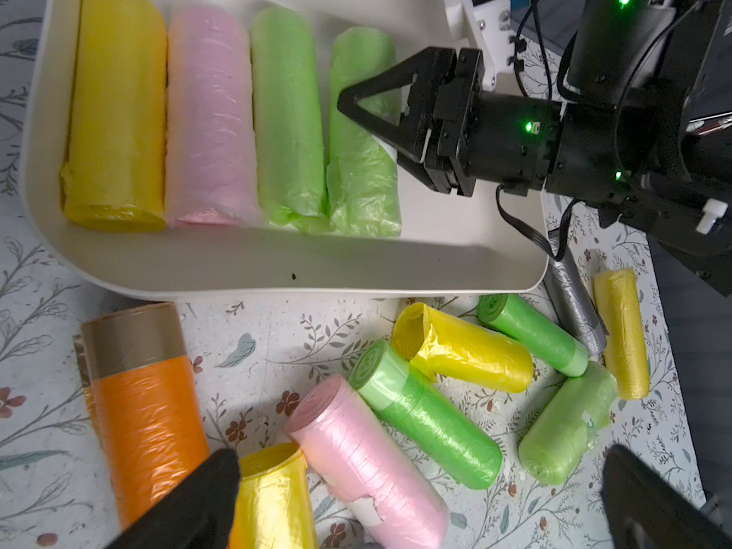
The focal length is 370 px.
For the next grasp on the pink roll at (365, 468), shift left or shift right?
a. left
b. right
a
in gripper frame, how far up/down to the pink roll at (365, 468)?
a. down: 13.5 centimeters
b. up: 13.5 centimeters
a
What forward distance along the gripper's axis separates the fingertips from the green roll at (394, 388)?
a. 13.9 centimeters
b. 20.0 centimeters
a
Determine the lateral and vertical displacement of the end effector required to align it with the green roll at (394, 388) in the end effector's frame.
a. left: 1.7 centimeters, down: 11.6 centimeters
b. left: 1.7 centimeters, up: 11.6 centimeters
a
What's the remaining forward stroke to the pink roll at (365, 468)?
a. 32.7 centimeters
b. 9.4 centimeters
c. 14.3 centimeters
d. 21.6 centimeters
b
